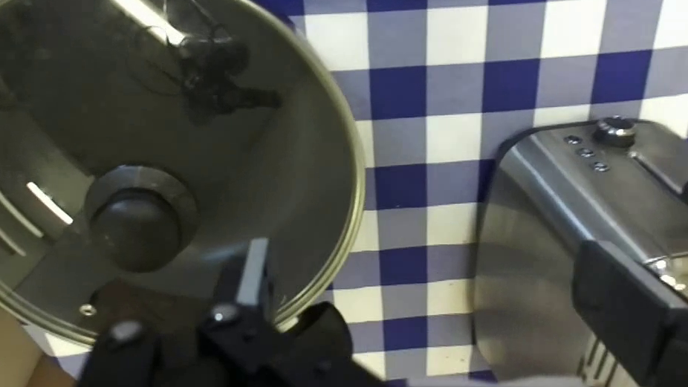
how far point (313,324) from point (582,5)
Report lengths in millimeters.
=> 292
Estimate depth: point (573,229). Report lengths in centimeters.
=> 34.2
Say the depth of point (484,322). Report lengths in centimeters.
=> 47.0
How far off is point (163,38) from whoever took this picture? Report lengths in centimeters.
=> 27.0
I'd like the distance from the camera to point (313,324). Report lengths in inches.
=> 14.0
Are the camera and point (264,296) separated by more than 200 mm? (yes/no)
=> no
